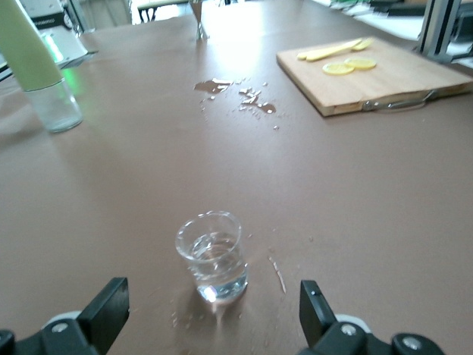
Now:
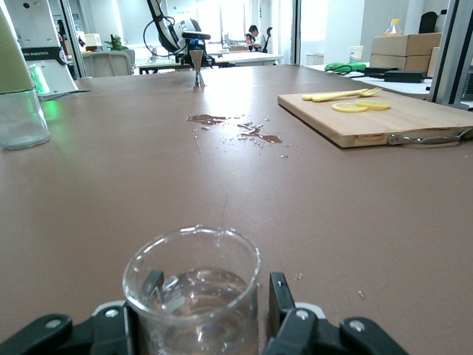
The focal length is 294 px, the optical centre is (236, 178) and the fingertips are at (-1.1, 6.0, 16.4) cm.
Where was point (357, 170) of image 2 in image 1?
[333, 140]
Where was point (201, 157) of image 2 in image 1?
[209, 132]
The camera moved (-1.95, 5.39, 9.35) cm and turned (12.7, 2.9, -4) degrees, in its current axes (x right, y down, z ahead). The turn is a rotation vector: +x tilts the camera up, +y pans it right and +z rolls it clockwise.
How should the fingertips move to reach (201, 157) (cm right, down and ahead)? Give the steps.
In image 1: (209, 132)
Lens distortion: small
Without the rotation = (209, 132) rotated by (-12.7, -2.9, 4) degrees = (195, 195)
Shift in y = 195 - 157 = 38 px
Pixels from centre = 195 - 178 = 17 px
Depth = (focal length * move down - pixels from centre * move ahead) / shift = (294 * 5.39 - 17 * 9.35) / 38 = (1584.66 - 158.95) / 38 = 1425.71 / 38 = 37.5 cm
Right of the camera = (x - centre x) * depth / focal length = (201 - 236) * 37.5 / 294 = -4.5 cm
Down from the camera = (y - centre y) * depth / focal length = (157 - 178) * 37.5 / 294 = -2.7 cm
From the fingertips = (right, down, depth) - fingertips = (-4.5, -2.7, 37.5) - (-1.1, 6.0, 16.4) = (-3.4, -8.7, 21.1) cm
Between the fingers? no
